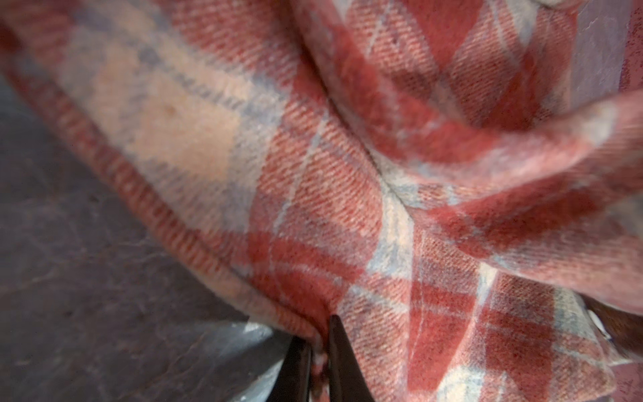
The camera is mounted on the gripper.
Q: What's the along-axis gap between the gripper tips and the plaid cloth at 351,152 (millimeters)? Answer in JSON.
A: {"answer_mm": 19}
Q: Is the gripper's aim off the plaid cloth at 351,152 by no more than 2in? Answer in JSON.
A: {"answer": false}
